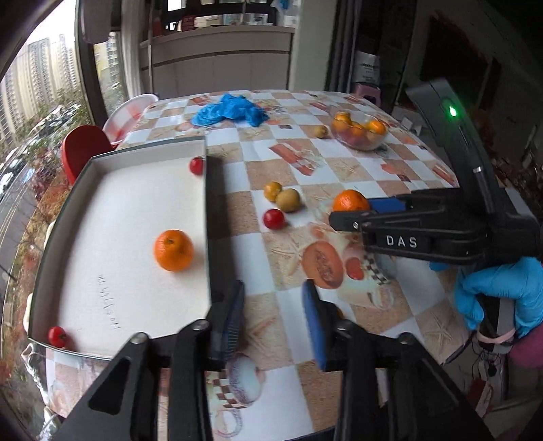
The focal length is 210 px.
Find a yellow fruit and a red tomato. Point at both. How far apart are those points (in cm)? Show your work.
Yellow fruit: at (287, 201), depth ≈ 22.0 cm
Red tomato: at (274, 218), depth ≈ 20.7 cm
Offset in the image plane ≈ 2.4 cm
Depth offset = 22.0 − 20.7 = 1.3 cm
Distance = √(offset in the image plane² + depth offset²) = √(2.4² + 1.3²) = 2.7 cm
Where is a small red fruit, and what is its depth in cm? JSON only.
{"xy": [197, 163], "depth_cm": 25.2}
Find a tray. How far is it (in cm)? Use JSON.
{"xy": [102, 287], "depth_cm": 15.1}
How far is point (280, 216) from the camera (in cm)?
20.9
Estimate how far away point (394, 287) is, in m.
0.183
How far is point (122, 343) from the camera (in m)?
0.125
